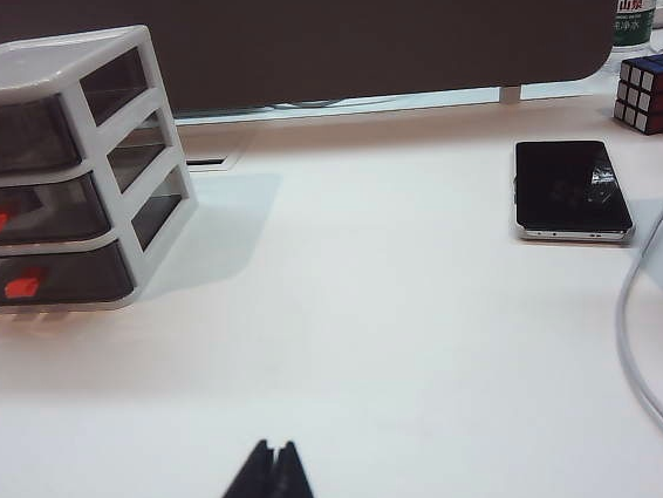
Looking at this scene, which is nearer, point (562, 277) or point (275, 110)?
point (562, 277)

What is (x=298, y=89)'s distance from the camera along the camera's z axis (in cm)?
66.1

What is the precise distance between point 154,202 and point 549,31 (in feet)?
1.509

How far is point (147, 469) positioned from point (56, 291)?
174 mm

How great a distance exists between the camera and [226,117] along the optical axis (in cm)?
72.8

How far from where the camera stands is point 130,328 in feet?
1.187

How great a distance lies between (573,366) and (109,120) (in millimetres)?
337

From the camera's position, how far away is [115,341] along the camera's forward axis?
1.156 ft

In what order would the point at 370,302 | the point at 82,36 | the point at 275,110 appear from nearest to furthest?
the point at 370,302
the point at 82,36
the point at 275,110

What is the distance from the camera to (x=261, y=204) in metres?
0.500

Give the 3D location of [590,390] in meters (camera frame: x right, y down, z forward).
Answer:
(0.134, 0.073, 0.277)

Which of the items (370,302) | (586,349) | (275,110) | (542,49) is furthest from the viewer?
(275,110)

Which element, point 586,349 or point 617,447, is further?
point 586,349

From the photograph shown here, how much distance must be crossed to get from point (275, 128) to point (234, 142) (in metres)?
0.060

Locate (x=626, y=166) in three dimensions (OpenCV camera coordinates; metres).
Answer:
(0.264, -0.074, 0.484)

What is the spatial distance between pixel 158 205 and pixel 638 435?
37.4cm

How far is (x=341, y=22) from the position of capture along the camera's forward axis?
24.03 inches

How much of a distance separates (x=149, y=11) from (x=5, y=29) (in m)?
0.197

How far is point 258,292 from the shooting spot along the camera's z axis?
1.253 feet

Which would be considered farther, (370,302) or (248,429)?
(370,302)

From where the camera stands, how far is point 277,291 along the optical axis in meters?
0.381

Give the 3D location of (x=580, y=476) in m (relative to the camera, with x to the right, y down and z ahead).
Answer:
(0.110, 0.101, 0.237)

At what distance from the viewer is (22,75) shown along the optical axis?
1.053 feet
